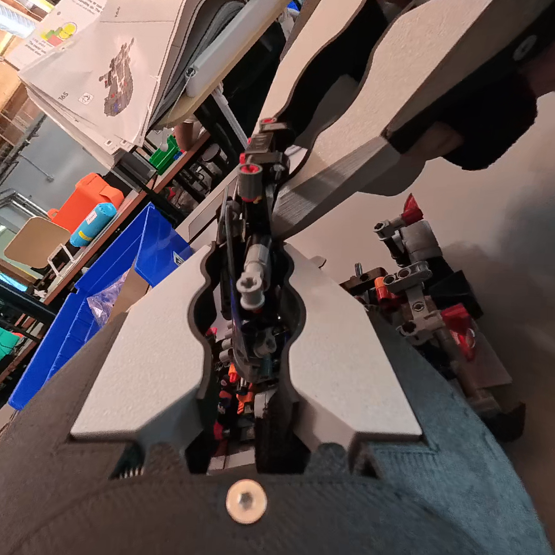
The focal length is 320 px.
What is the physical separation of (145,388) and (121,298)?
0.447 meters

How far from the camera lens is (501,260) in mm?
184

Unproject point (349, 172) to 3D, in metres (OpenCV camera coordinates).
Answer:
(0.024, -0.037, 0.114)

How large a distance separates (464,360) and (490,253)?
8.5 centimetres

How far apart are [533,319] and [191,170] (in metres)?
3.991

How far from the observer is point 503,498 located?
57mm

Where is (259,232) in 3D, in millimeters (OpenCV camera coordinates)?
(-8, -17, 121)

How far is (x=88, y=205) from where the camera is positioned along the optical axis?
1.994 metres

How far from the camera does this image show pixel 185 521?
46 millimetres

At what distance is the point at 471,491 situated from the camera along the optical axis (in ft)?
0.187

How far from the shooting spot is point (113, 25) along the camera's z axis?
395 mm

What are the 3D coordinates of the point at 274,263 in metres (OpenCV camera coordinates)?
(-0.003, -0.006, 0.128)

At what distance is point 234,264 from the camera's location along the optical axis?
0.122 meters

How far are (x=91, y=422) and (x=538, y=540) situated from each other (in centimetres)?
7.8

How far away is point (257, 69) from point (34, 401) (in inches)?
54.92

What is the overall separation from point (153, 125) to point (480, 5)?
371mm

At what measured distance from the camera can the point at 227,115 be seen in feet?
1.456

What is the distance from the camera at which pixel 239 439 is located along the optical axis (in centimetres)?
21.0
